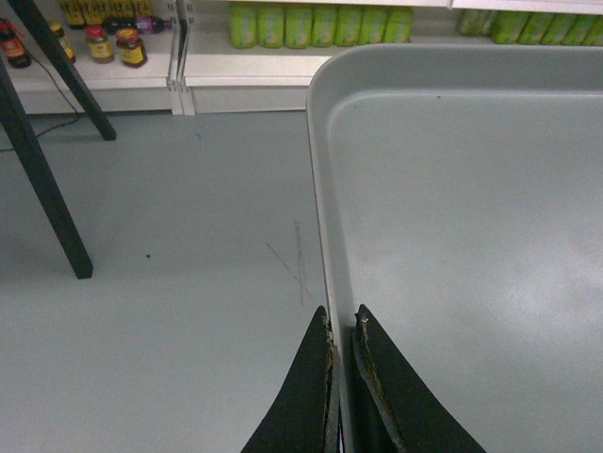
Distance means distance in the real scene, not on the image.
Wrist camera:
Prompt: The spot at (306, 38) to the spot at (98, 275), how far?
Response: about 110.9 centimetres

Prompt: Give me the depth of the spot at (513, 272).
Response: about 11.5 centimetres

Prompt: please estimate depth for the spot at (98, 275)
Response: about 104.1 centimetres

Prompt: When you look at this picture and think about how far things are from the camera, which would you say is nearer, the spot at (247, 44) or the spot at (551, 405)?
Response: the spot at (551, 405)

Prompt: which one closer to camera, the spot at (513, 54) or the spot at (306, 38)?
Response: the spot at (513, 54)

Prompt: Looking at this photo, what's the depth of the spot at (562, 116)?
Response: about 15.5 centimetres

